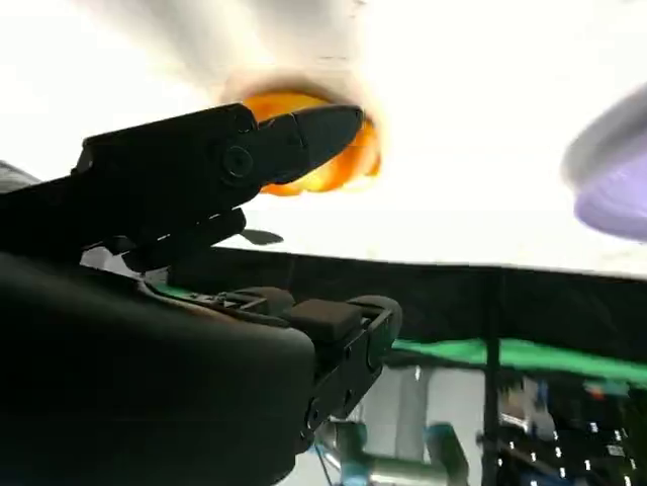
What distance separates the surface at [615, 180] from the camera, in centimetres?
23.8 centimetres
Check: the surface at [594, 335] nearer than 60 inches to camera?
yes
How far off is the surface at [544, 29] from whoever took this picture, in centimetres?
15.8 centimetres
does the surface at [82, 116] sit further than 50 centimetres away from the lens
no
